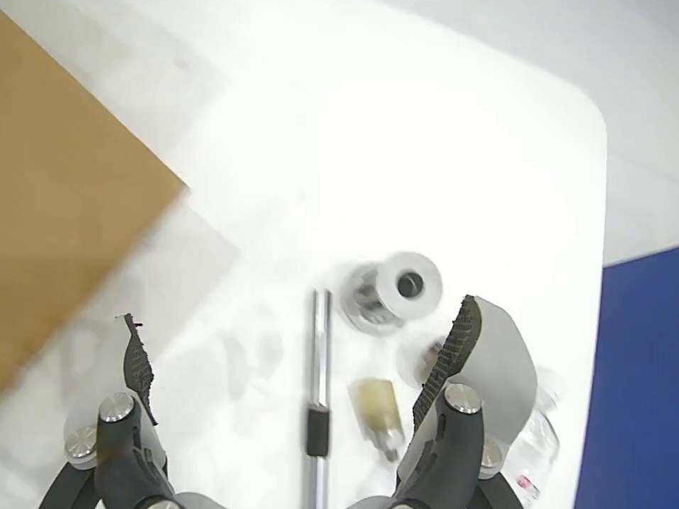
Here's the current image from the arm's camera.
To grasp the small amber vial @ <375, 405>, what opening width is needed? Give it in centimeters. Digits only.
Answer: 3.0
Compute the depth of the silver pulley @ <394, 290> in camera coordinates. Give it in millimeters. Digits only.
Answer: 220
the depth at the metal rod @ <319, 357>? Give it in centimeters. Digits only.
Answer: 26.7
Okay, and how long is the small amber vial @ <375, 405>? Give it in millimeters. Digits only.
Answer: 65
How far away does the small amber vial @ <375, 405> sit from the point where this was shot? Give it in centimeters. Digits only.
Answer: 24.9
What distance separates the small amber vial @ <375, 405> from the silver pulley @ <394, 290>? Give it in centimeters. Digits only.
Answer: 8.9
